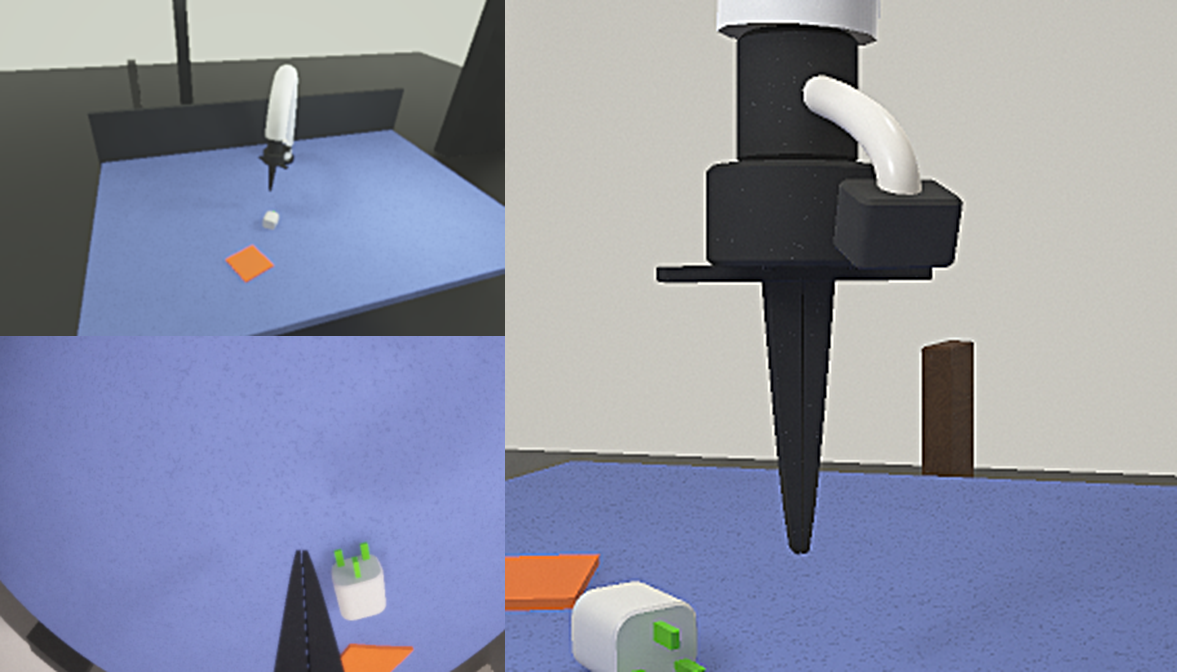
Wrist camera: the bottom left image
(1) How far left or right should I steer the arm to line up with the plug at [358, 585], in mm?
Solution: right: 47 mm
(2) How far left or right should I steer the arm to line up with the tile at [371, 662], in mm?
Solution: right: 104 mm
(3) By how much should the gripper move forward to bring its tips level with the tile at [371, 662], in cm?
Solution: 6.8 cm
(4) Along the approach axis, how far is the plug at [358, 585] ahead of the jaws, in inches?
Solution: 1.3 in
